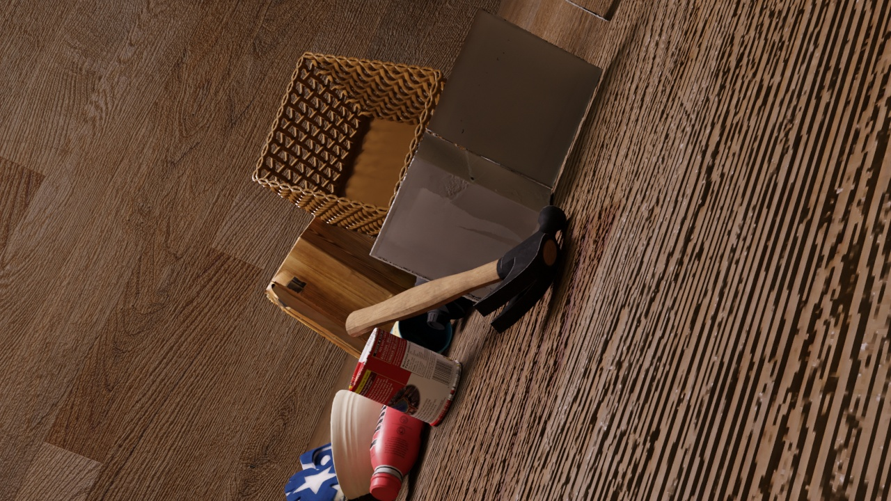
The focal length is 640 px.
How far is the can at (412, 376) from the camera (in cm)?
80.3
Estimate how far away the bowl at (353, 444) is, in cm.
90.3
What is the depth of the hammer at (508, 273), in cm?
69.7
